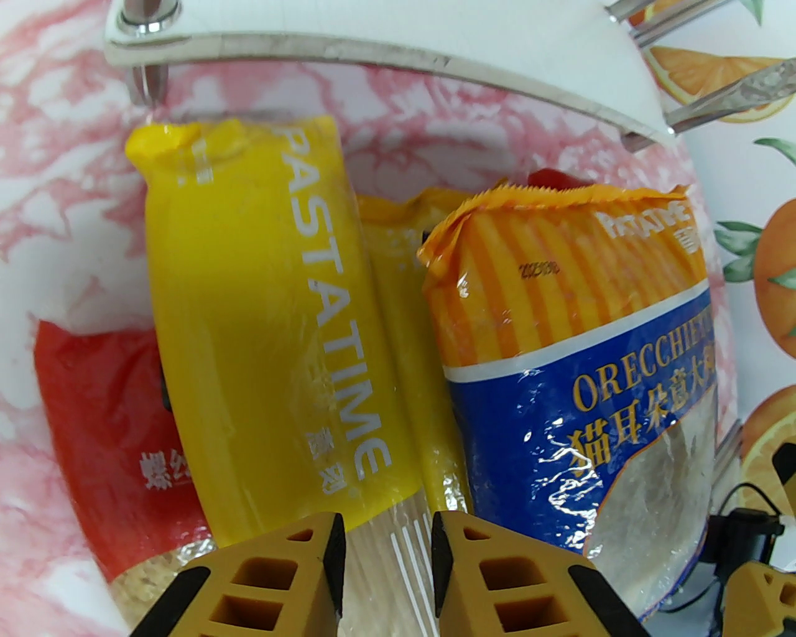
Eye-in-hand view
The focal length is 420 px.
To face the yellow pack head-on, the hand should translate 34 mm to the left and 20 mm up.
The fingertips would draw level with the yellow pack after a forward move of 45 mm.
